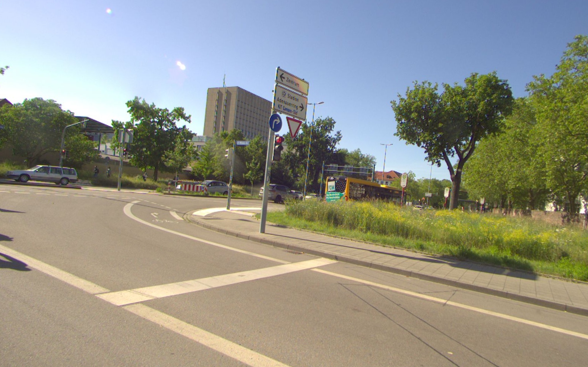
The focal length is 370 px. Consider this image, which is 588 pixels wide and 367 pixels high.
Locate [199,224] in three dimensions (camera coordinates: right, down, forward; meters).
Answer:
(-3.43, 1.45, 13.45)

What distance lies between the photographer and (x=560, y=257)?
10802 millimetres

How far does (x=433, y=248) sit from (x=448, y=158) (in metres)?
17.0

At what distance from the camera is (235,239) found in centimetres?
1106

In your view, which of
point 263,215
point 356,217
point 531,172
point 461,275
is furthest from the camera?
point 531,172

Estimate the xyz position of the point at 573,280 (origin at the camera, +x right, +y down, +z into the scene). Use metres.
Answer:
(7.14, 2.38, 9.10)

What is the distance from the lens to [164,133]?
2021 inches

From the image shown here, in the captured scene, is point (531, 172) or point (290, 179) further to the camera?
point (290, 179)

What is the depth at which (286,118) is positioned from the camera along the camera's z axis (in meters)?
12.4

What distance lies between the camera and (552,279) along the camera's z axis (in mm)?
9225

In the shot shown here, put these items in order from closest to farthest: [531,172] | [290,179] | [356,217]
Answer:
[356,217], [531,172], [290,179]

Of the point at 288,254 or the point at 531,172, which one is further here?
the point at 531,172

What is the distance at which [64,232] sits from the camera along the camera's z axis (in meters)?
8.68

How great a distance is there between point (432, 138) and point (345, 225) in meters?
12.9

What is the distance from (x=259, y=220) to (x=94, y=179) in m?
30.4

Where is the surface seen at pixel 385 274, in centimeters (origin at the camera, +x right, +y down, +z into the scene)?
(211, 203, 836)

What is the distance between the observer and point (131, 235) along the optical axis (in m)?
9.66

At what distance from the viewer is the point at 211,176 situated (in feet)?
248

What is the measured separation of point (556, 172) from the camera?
34.8 m

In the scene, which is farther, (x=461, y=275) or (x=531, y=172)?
(x=531, y=172)

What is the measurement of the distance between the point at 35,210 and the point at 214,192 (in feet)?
83.1

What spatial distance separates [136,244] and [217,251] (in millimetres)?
1790

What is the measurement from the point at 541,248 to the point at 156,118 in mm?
54687
